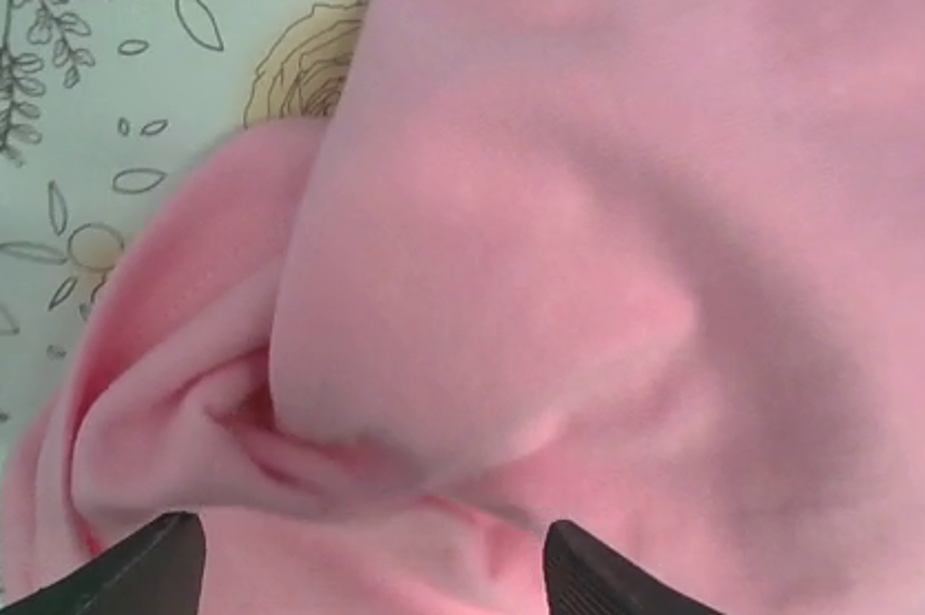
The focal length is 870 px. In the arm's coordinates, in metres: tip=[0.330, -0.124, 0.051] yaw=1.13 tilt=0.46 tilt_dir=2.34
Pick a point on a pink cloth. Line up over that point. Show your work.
Pink cloth: pixel (680, 242)
Going straight down, the gripper lands at: (347, 474)
Offset right in the picture ≈ 0.060 m
Offset up in the picture ≈ 0.045 m
Picture right, in the arm's axes = (cos(yaw), sin(yaw)) = (cos(1.13), sin(1.13)) = (0.427, 0.904)
Picture up, in the arm's axes = (-sin(yaw), cos(yaw)) = (-0.904, 0.427)
Move = offset right × picture right + offset up × picture up = 0.060 × (0.427, 0.904) + 0.045 × (-0.904, 0.427) = (-0.015, 0.073) m
Target = tip + move = (0.330, -0.124) + (-0.015, 0.073) = (0.315, -0.051) m
Distance to move = √((-0.015)² + 0.073²) = 0.075 m
Lined up before moving (within 0.02 m)? 0.075 ≥ 0.02, so no
